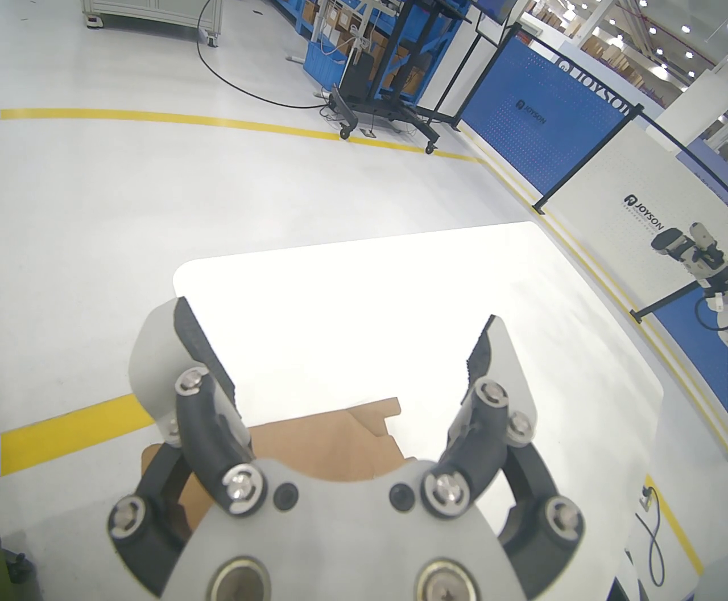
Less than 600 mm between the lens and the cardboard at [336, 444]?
yes
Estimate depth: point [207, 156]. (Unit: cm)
134 cm
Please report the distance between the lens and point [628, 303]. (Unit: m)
2.45 m
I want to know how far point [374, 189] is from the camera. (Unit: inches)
70 in
